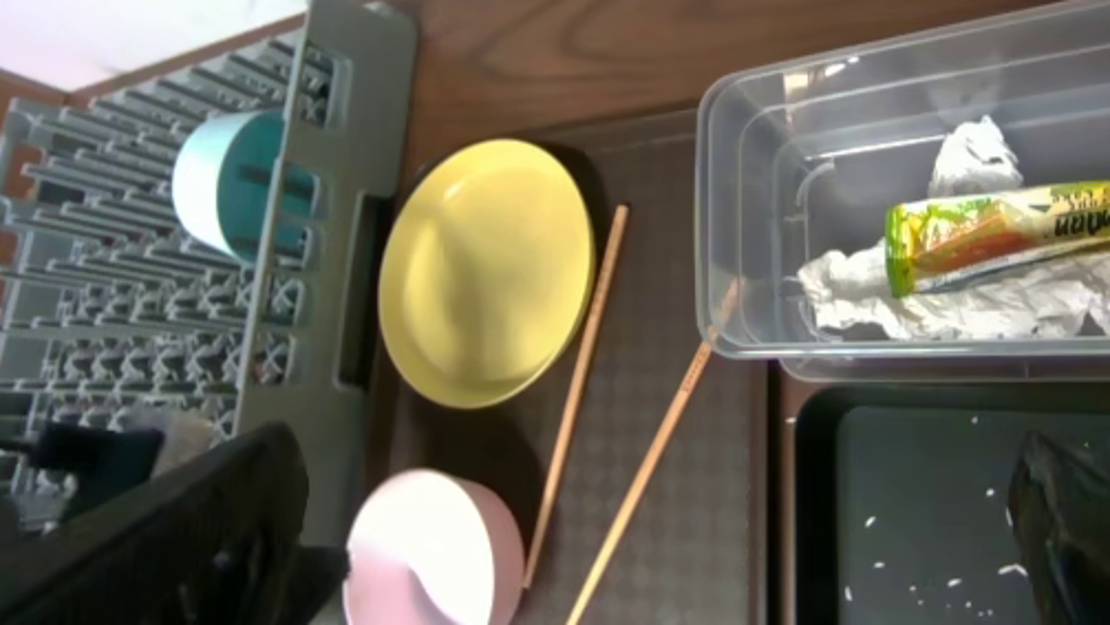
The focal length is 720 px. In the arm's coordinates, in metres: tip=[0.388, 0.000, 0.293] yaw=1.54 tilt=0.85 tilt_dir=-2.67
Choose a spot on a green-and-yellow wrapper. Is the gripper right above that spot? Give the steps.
Green-and-yellow wrapper: pixel (956, 237)
Going straight down, the gripper lands at: (946, 456)
Offset right in the picture ~ 0.019 m
Offset up in the picture ~ 0.098 m
Picture right, in the arm's axes = (cos(yaw), sin(yaw)) = (cos(1.54), sin(1.54)) = (0.031, 1.000)
Picture up, in the arm's axes = (-sin(yaw), cos(yaw)) = (-1.000, 0.031)
Move = offset right * picture right + offset up * picture up = 0.019 * (0.031, 1.000) + 0.098 * (-1.000, 0.031) = (-0.097, 0.022) m
New position = tip + move = (0.388, 0.000) + (-0.097, 0.022) = (0.291, 0.022) m
Distance to move = sqrt((-0.097)**2 + 0.022**2) = 0.099 m
Lined up (within 0.02 m)? 0.099 >= 0.02, so no
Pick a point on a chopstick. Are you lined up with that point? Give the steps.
Chopstick: pixel (618, 219)
Going straight down, the gripper lands at: (946, 456)
Offset right in the picture ~ -0.183 m
Offset up in the picture ~ 0.143 m
Picture right, in the arm's axes = (cos(yaw), sin(yaw)) = (cos(1.54), sin(1.54)) = (0.031, 1.000)
Picture up, in the arm's axes = (-sin(yaw), cos(yaw)) = (-1.000, 0.031)
Move = offset right * picture right + offset up * picture up = -0.183 * (0.031, 1.000) + 0.143 * (-1.000, 0.031) = (-0.149, -0.179) m
New position = tip + move = (0.388, 0.000) + (-0.149, -0.179) = (0.239, -0.179) m
Distance to move = sqrt((-0.149)**2 + (-0.179)**2) = 0.233 m
Lined up (within 0.02 m)? 0.233 >= 0.02, so no
